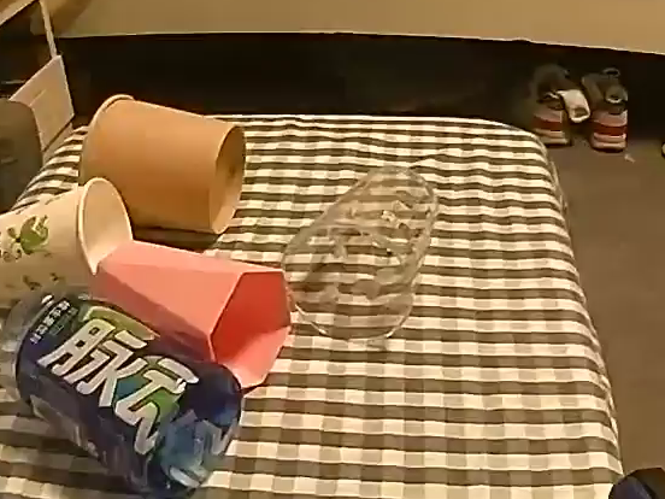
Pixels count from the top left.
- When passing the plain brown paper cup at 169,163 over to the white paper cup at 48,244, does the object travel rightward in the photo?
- no
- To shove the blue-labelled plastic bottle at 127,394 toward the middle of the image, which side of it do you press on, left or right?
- left
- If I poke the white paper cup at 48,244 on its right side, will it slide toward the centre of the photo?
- no
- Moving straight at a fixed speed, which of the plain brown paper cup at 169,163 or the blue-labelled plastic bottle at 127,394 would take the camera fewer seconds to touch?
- the blue-labelled plastic bottle
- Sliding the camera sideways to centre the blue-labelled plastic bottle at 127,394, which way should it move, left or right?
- left
